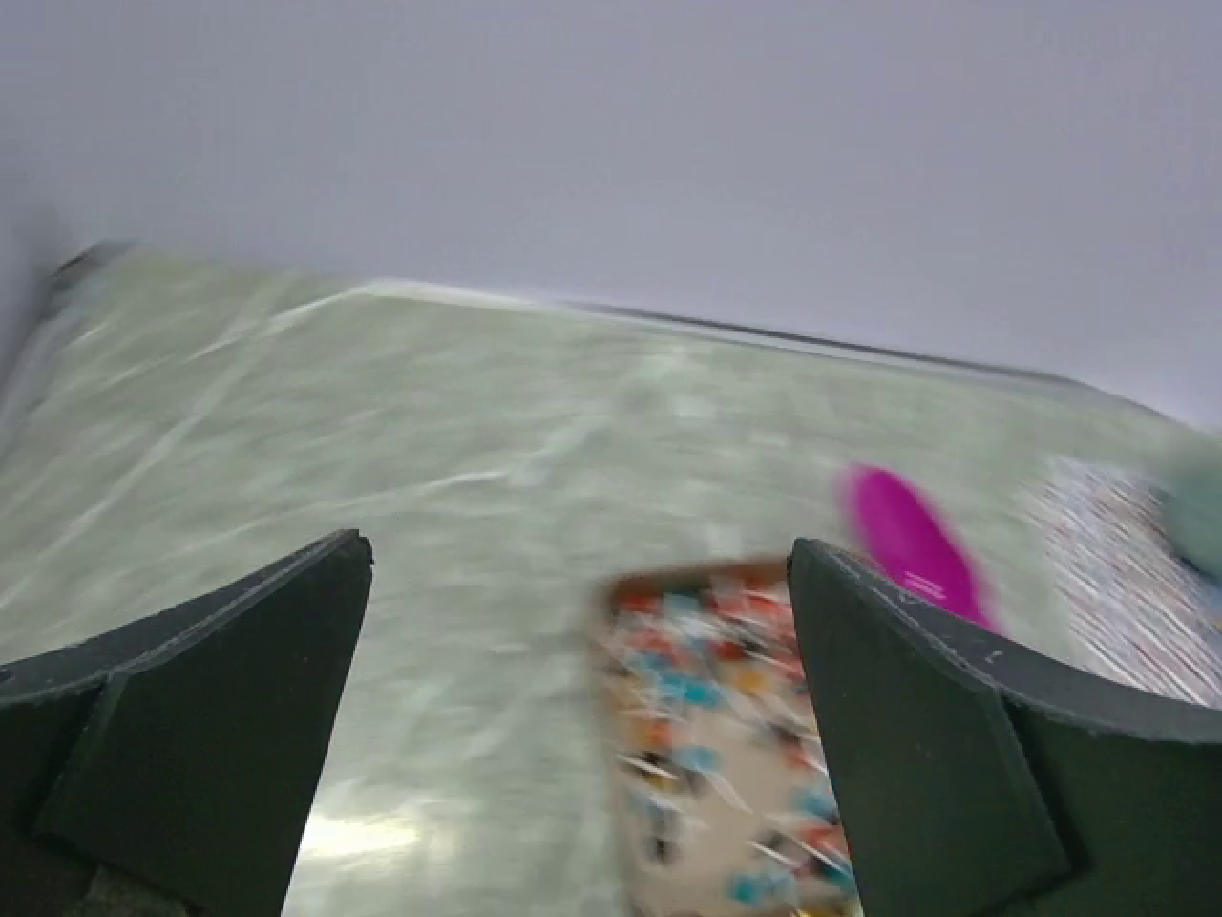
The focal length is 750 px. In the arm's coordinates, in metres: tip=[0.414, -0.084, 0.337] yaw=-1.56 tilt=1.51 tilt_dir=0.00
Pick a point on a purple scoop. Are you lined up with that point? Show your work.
Purple scoop: at (909, 543)
Spot straight below the gripper: (482, 833)
Error right in the picture ≈ 0.261 m
Error up in the picture ≈ 0.178 m
Picture right, in the arm's axes = (cos(yaw), sin(yaw)) = (cos(-1.56), sin(-1.56)) = (0.011, -1.000)
Picture up, in the arm's axes = (-sin(yaw), cos(yaw)) = (1.000, 0.011)
Move = error right · picture right + error up · picture up = 0.261 · (0.011, -1.000) + 0.178 · (1.000, 0.011) = (0.181, -0.259) m
New position = tip + move = (0.414, -0.084) + (0.181, -0.259) = (0.595, -0.343) m
Distance to move = √(0.181² + (-0.259)²) = 0.316 m
Lined up (within 0.02 m)? 0.316 ≥ 0.02, so no
